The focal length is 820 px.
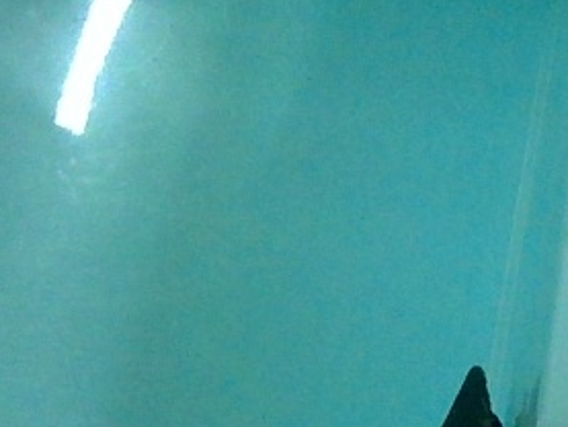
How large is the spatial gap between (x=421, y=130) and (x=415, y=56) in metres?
0.019

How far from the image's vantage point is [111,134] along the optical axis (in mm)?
206

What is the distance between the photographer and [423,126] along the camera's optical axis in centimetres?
19.0

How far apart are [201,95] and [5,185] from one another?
1.99 inches

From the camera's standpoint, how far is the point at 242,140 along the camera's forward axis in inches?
7.81

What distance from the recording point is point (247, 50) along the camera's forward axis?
205 mm

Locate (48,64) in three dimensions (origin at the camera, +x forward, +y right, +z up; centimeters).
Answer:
(21.5, -5.7, 3.7)

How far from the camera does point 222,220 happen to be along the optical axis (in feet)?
0.636

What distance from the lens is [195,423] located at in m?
0.182

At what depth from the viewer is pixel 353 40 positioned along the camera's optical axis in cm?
19.9

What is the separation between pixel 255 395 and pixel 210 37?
87 millimetres

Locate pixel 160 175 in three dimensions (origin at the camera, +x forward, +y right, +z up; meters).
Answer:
(0.200, -0.028, 0.009)

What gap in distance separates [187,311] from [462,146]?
0.236 feet

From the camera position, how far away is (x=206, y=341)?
187mm

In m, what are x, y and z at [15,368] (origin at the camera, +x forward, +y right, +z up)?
(0.194, -0.058, -0.034)

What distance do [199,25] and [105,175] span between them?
0.141ft

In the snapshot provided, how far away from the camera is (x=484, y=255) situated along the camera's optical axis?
17.8 cm

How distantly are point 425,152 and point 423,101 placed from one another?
0.013m
